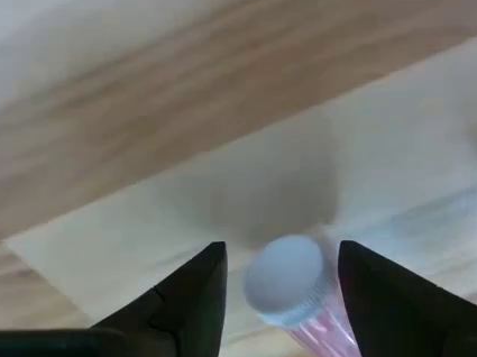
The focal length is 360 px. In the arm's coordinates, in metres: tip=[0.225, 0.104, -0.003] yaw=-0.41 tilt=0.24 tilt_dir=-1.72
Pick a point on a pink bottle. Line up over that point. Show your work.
Pink bottle: at (304, 307)
Where the gripper would land: (283, 258)
Gap right in the picture ~ 0.004 m
Gap up in the picture ~ -0.004 m
Picture right, in the arm's axes = (cos(yaw), sin(yaw)) = (cos(-0.41), sin(-0.41)) = (0.917, -0.399)
Picture up, in the arm's axes = (-sin(yaw), cos(yaw)) = (0.399, 0.917)
Move = gap right * picture right + gap up * picture up = 0.004 * (0.917, -0.399) + (-0.004) * (0.399, 0.917) = (0.002, -0.005) m
Target = tip + move = (0.225, 0.104) + (0.002, -0.005) = (0.227, 0.099) m
Length of the move = sqrt(0.002**2 + (-0.005)**2) = 0.005 m
Lined up already (within 0.02 m)? 0.005 < 0.02, so yes
